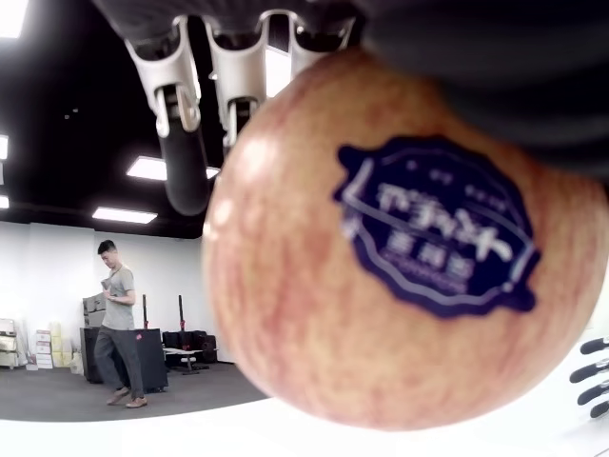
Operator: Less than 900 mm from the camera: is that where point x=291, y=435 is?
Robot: Yes.
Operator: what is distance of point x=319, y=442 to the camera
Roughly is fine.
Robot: 407 mm.
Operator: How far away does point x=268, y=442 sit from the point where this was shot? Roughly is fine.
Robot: 420 mm.
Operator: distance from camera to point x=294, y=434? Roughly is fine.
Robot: 443 mm.
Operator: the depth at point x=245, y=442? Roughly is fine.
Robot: 423 mm.
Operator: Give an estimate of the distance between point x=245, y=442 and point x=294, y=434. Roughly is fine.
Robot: 61 mm.
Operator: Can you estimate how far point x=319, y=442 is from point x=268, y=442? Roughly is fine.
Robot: 61 mm.
